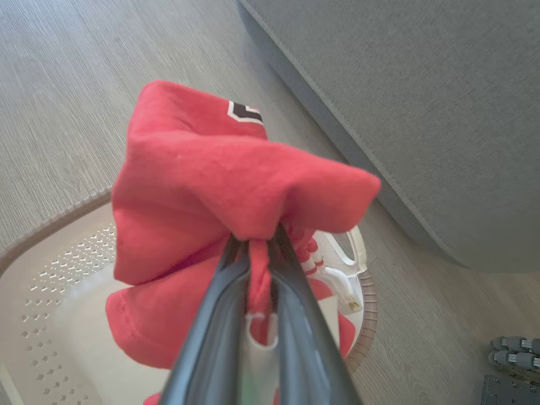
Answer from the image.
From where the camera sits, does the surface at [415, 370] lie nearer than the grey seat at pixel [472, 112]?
no

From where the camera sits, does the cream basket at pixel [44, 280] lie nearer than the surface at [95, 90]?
yes

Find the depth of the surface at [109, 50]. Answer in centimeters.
42.0

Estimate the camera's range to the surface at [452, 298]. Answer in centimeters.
45.9

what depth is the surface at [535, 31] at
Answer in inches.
6.9

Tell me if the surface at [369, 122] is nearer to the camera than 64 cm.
yes

